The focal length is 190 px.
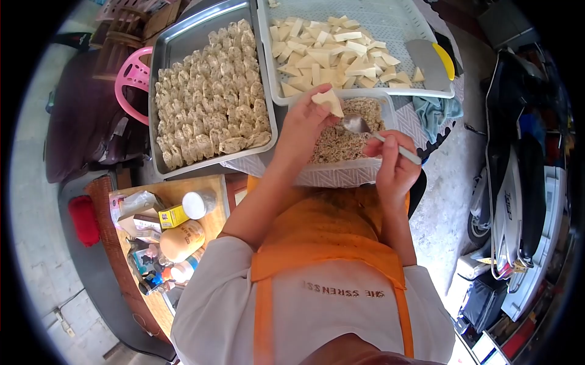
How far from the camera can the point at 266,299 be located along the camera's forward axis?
0.181 metres

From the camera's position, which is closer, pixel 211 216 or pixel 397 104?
pixel 397 104

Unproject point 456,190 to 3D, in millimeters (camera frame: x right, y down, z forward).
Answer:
(1198, -10, 1018)

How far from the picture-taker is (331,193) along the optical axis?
1.553ft

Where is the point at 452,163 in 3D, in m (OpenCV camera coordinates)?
(1.110, -0.201, 0.969)

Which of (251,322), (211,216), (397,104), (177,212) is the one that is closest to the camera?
(251,322)

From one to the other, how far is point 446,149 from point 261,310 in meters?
1.384

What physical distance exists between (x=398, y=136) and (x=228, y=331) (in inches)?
11.94

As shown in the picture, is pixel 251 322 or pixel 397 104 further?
pixel 397 104

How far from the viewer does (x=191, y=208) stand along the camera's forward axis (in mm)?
484

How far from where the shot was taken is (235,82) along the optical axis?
1.133ft

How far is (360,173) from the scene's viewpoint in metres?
0.412

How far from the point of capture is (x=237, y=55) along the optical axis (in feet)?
1.080

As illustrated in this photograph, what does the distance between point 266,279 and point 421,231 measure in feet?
4.176

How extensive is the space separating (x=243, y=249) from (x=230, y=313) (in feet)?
0.516

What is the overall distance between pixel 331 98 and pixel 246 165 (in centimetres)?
24.8

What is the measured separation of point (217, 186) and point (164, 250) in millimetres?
275

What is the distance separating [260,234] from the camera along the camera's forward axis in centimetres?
33.3

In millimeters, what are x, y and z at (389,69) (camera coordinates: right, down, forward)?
(221, -291, 330)

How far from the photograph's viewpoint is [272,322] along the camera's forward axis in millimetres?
156

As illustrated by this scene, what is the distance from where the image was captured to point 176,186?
571 mm

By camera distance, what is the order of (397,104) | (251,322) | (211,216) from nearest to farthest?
(251,322), (397,104), (211,216)
